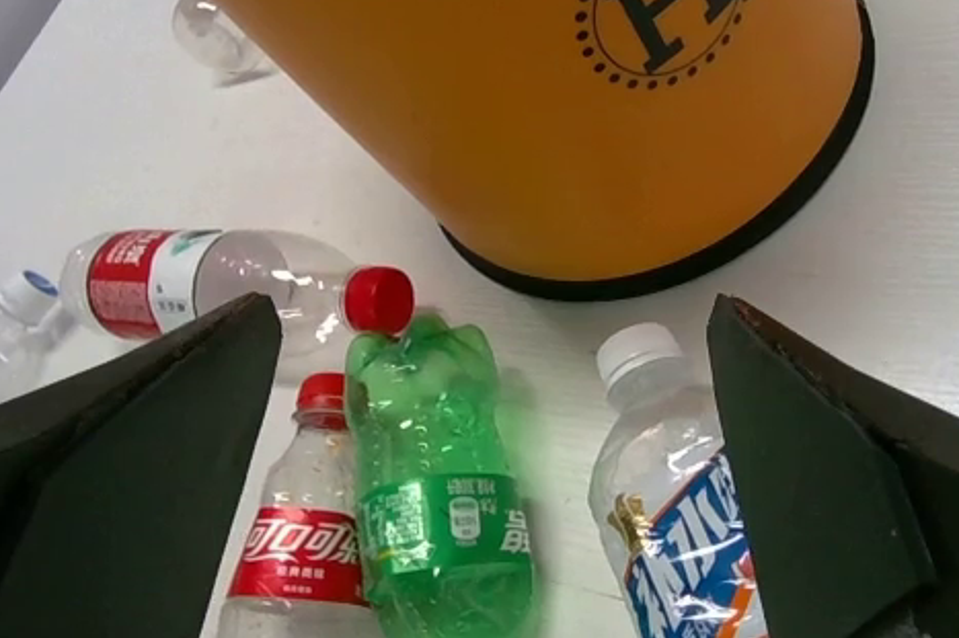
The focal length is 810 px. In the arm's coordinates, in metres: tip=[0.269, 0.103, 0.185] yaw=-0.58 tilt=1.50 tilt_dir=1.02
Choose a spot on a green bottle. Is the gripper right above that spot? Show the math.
Green bottle: at (440, 517)
Going straight down, the gripper lands at: (677, 480)
Offset right in the picture ≈ -0.089 m
Offset up in the picture ≈ 0.004 m
Picture right, in the arm's axes = (cos(yaw), sin(yaw)) = (cos(-0.58), sin(-0.58)) = (0.836, -0.548)
Picture up, in the arm's axes = (-sin(yaw), cos(yaw)) = (0.548, 0.836)
Move = offset right · picture right + offset up · picture up = -0.089 · (0.836, -0.548) + 0.004 · (0.548, 0.836) = (-0.072, 0.052) m
Target = tip + move = (0.269, 0.103) + (-0.072, 0.052) = (0.197, 0.155) m
Distance to move = √((-0.072)² + 0.052²) = 0.089 m
Lined up (within 0.02 m)? 0.089 ≥ 0.02, so no
